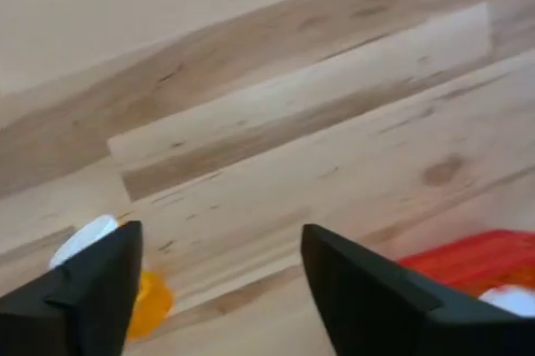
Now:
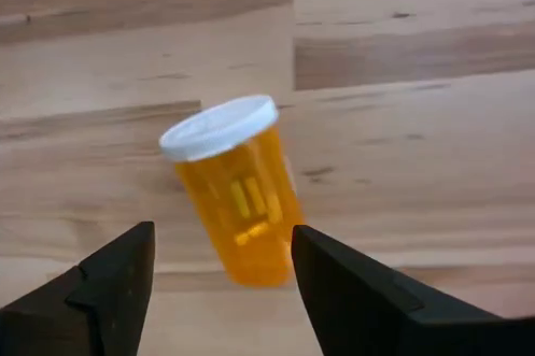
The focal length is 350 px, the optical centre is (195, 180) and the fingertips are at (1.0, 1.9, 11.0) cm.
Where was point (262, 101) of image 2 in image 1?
[109, 219]
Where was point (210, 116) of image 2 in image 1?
[81, 234]
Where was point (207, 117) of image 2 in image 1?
[79, 237]
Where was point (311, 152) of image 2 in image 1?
[158, 234]
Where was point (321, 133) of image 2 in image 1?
[158, 222]
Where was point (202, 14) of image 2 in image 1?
[56, 174]
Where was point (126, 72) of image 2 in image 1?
[18, 222]
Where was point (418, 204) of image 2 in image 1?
[232, 246]
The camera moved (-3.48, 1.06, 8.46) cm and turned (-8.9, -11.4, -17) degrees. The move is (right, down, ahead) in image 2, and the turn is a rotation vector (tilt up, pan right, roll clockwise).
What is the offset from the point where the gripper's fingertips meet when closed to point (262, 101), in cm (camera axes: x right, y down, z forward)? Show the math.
Match in image 1: (109, 219)
Lens distortion: small
Corrected for the turn = (109, 219) rotated by (8.9, 11.4, 17) degrees = (180, 149)
Shift in x = 180 - 262 = -82 px
Pixels from centre = 180 - 195 = -15 px
Depth = (focal length · move right - pixels from centre · move ahead) / shift = (350 · (-3.48) - (-15) · 8.46) / (-82) = (-1218 - (-126.9)) / (-82) = -1091.1 / (-82) = 13.3 cm
Right of the camera = (x - centre x) · depth / focal length = (262 - 195) · 13.3 / 350 = 2.5 cm
Down from the camera = (y - centre y) · depth / focal length = (101 - 180) · 13.3 / 350 = -3.0 cm
Offset = (right, down, depth) - fingertips = (2.5, -3.0, 13.3) - (1.0, 1.9, 11.0) = (1.5, -4.9, 2.3) cm
Between the fingers? no
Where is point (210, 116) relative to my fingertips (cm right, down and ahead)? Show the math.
Match in image 1: (81, 234)
Lens distortion: small
Corrected for the turn = (81, 234) rotated by (8.9, 11.4, 17) degrees = (152, 155)
Shift in x = 152 - 210 = -58 px
Pixels from centre = 152 - 195 = -43 px
Depth = (focal length · move right - pixels from centre · move ahead) / shift = (350 · (-3.48) - (-43) · 8.46) / (-58) = (-1218 - (-363.78)) / (-58) = -854.22 / (-58) = 14.7 cm
Right of the camera = (x - centre x) · depth / focal length = (210 - 195) · 14.7 / 350 = 0.6 cm
Down from the camera = (y - centre y) · depth / focal length = (116 - 180) · 14.7 / 350 = -2.7 cm
Offset = (right, down, depth) - fingertips = (0.6, -2.7, 14.7) - (1.0, 1.9, 11.0) = (-0.4, -4.6, 3.7) cm
Between the fingers? no
